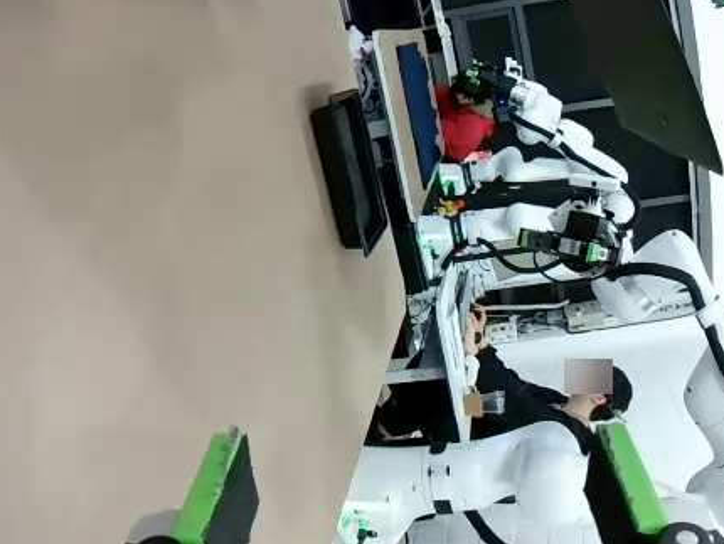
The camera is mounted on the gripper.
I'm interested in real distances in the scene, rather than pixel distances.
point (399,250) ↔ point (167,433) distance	156 centimetres
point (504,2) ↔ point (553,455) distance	412 centimetres
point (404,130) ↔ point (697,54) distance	311 centimetres
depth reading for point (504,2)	416 centimetres
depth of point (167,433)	33 centimetres
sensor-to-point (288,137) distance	59 centimetres
